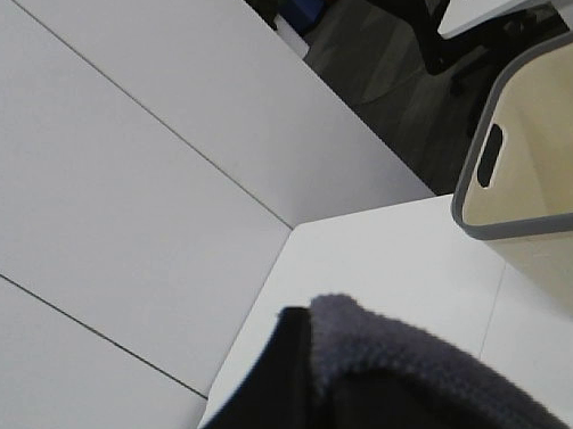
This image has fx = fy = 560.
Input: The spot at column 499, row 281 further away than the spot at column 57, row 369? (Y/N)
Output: N.
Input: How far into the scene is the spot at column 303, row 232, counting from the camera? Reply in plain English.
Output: Looking through the camera, the spot at column 303, row 232 is about 1.27 m away.
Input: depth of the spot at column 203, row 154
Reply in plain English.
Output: Looking through the camera, the spot at column 203, row 154 is about 1.21 m away.
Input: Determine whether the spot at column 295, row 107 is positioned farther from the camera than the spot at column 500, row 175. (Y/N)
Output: Y.
